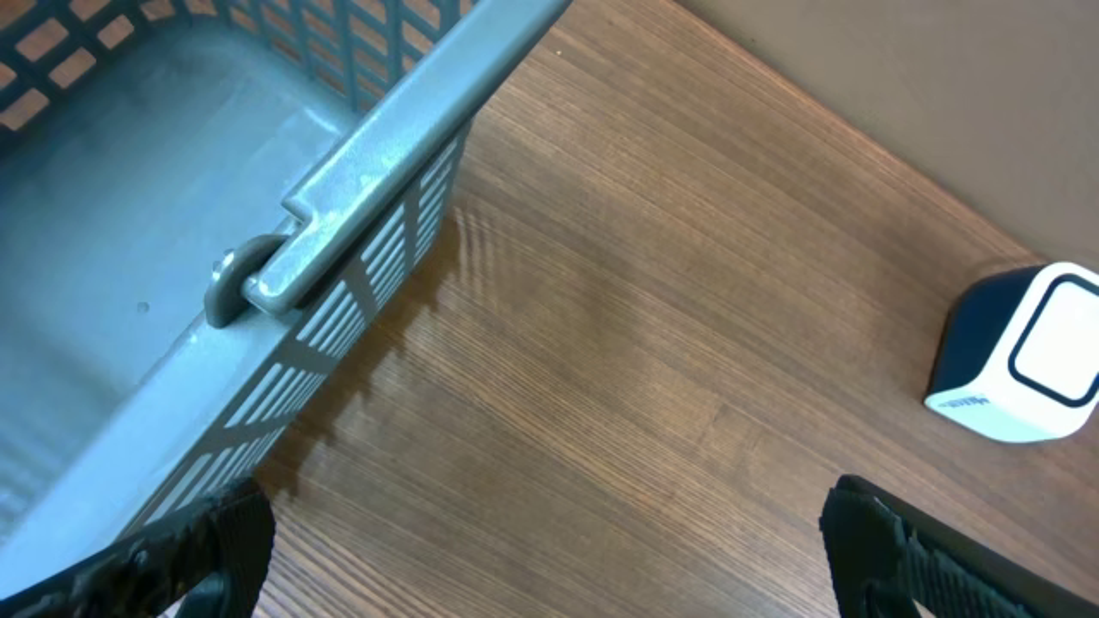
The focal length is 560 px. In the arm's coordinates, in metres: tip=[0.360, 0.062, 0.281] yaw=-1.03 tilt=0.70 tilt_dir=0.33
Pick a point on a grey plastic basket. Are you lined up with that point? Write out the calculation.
Grey plastic basket: at (203, 114)
Spot straight below the gripper: (470, 456)
Error right in the image ≈ -0.186 m
Error up in the image ≈ 0.217 m
Image right, in the arm's axes = (cos(yaw), sin(yaw)) = (cos(-1.03), sin(-1.03)) = (0.515, -0.857)
Image up, in the arm's axes = (-sin(yaw), cos(yaw)) = (0.857, 0.515)
Move = error right × image right + error up × image up = -0.186 × (0.515, -0.857) + 0.217 × (0.857, 0.515) = (0.090, 0.271) m
Target = tip + move = (0.360, 0.062) + (0.090, 0.271) = (0.450, 0.333) m
Length of the move = √(0.090² + 0.271²) = 0.286 m
Lined up (within 0.02 m)? 0.286 ≥ 0.02, so no
